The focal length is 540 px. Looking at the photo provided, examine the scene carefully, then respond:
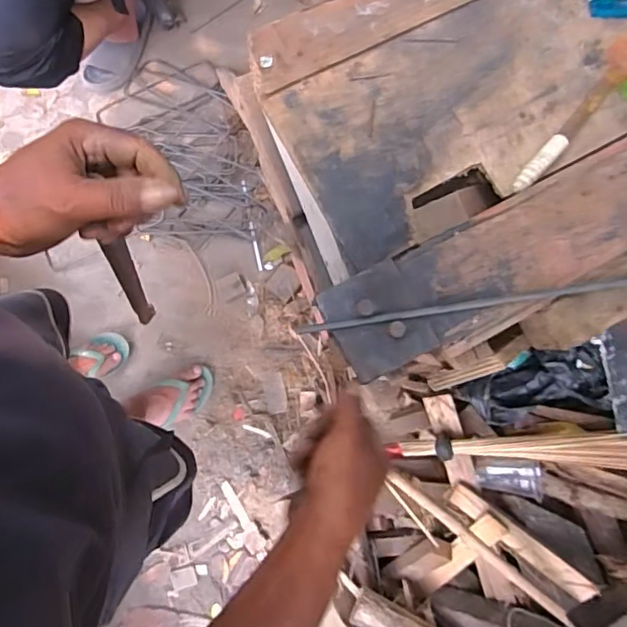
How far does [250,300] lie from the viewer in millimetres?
1348

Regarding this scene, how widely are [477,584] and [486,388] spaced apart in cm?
36.8

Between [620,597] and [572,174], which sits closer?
[572,174]

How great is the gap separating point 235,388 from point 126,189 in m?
1.062

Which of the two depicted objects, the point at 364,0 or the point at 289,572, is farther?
the point at 364,0

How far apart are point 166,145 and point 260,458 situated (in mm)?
815

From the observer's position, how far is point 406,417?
110.6 cm

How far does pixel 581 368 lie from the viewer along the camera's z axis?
940 mm

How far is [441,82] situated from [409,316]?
0.302 meters

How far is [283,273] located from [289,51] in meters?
0.758

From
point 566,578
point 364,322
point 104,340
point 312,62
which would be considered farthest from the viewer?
point 104,340

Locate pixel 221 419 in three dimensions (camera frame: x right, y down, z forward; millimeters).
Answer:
(-226, 244, 1322)

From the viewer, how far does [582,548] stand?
100.9cm

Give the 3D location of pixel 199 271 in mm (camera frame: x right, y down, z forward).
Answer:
(-293, -113, 1344)

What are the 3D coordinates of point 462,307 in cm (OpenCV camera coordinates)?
(14.5, -1.1, 57.0)

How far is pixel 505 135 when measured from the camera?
64.7 cm

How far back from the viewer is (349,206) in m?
0.621

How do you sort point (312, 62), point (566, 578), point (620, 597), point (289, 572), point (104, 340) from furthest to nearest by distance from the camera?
1. point (104, 340)
2. point (566, 578)
3. point (620, 597)
4. point (312, 62)
5. point (289, 572)

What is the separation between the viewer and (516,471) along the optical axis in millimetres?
1014

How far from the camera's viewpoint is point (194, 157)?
1.351 meters

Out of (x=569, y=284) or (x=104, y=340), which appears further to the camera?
(x=104, y=340)

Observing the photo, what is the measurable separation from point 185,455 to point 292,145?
59.0cm

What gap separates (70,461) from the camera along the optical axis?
13.83 inches
